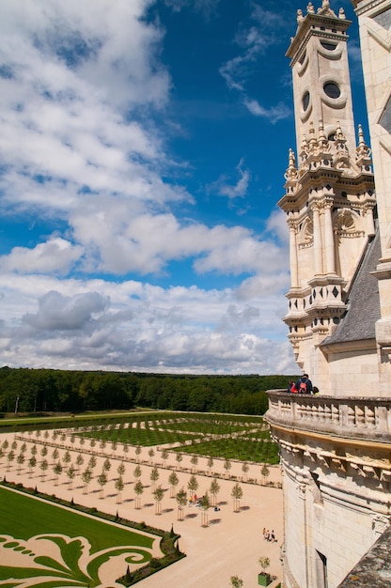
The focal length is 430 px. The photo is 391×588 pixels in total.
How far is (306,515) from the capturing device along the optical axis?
12086 mm

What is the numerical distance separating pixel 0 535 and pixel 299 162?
36.2 m

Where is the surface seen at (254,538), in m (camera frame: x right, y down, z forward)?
(4.66, 19.41, 33.88)

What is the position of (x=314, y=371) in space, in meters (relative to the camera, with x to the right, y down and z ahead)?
(5.54, 3.61, 19.91)

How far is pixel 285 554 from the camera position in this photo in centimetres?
1630

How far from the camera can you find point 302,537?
12.5 m

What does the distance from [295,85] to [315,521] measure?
24.3m

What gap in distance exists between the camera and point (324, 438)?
9977 mm

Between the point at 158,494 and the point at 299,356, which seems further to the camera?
the point at 158,494

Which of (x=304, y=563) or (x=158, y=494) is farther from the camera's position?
(x=158, y=494)

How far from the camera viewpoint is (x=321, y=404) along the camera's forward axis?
10.5 meters

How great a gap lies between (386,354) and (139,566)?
25.2 metres

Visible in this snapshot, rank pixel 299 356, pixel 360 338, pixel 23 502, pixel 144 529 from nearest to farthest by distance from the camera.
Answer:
pixel 360 338, pixel 299 356, pixel 144 529, pixel 23 502

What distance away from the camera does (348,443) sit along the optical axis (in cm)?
925

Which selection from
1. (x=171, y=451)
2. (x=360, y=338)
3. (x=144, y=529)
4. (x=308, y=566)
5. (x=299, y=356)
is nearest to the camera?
(x=308, y=566)

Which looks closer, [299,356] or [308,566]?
[308,566]

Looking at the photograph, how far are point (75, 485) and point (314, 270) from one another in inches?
1703

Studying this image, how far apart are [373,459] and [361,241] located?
49.3 feet

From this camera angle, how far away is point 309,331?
71.6 feet

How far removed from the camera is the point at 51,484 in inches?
2053

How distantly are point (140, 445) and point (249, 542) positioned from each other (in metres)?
46.8

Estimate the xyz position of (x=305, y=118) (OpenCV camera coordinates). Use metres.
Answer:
(6.51, -10.34, 25.20)

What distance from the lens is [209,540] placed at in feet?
111
